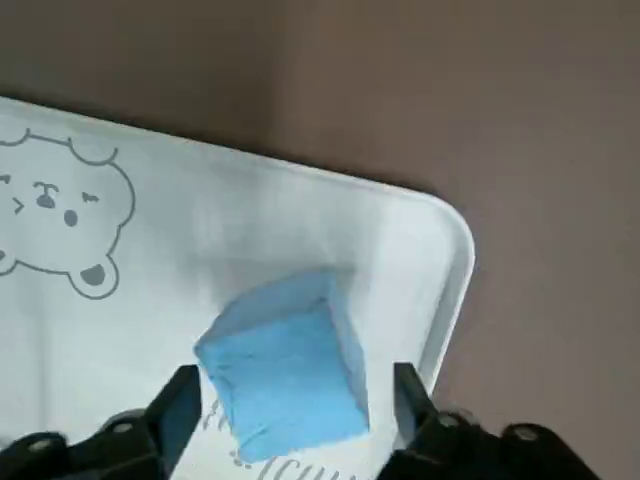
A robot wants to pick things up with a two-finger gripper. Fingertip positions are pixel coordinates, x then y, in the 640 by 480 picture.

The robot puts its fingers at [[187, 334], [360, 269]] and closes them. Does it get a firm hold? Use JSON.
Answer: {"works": true}

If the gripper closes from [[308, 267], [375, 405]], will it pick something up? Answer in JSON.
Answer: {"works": true}

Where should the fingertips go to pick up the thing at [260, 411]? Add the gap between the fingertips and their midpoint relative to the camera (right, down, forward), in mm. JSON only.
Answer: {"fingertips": [[201, 313], [383, 385]], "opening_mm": 90, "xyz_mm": [-13, 49, 177]}

